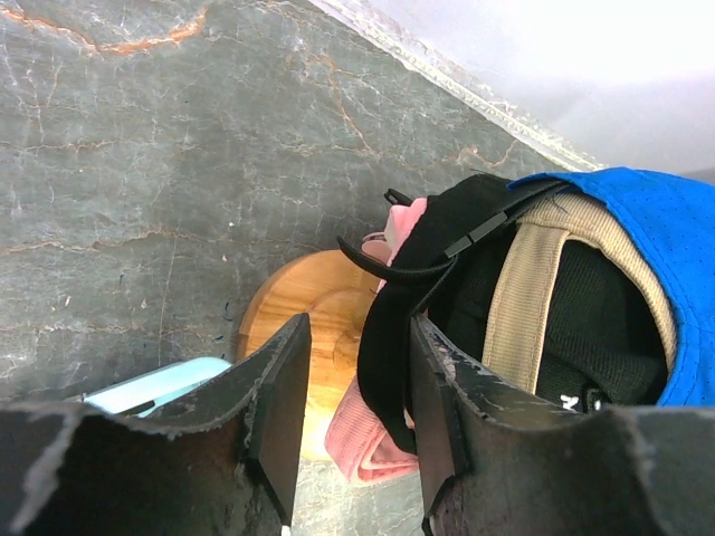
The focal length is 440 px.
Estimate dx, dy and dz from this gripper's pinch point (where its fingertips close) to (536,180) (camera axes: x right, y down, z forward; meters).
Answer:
(0.066, -0.051, 0.010)

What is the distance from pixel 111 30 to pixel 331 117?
157mm

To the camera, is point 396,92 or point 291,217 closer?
point 291,217

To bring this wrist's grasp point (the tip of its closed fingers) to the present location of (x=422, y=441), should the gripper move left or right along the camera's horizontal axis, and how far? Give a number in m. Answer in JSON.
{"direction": "right", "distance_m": 0.017}

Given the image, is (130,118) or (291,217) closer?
(130,118)

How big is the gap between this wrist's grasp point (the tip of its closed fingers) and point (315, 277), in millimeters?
166

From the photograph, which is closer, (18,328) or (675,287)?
(675,287)

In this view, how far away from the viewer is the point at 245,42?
31.2 cm

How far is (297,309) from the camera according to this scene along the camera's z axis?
0.30 metres

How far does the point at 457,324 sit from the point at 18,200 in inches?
9.62

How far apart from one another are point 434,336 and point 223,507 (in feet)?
0.23

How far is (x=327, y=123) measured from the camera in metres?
0.35

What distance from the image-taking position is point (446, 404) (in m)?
0.08

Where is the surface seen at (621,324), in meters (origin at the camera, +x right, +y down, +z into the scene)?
(0.078, 0.017, 0.131)

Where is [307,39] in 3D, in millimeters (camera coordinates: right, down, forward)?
(-45, -179, 341)

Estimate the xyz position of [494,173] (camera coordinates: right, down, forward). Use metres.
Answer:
(0.138, -0.099, 0.462)

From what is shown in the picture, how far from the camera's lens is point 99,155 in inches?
10.12

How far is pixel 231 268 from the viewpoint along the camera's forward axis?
0.983ft

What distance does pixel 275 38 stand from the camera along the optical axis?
0.33 metres

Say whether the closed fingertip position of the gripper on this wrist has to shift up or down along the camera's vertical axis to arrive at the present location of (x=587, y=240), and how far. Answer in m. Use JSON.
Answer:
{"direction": "up", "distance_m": 0.028}

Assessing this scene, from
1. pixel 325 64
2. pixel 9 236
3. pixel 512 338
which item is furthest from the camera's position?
pixel 325 64

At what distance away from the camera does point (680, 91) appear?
38.7 centimetres

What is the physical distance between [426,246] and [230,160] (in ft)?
0.66

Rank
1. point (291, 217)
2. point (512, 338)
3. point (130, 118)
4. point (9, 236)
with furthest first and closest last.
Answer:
point (291, 217) → point (130, 118) → point (9, 236) → point (512, 338)

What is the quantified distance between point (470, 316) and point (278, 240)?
209 millimetres

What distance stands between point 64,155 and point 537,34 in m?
0.35

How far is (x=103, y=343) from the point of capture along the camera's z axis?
0.834 ft
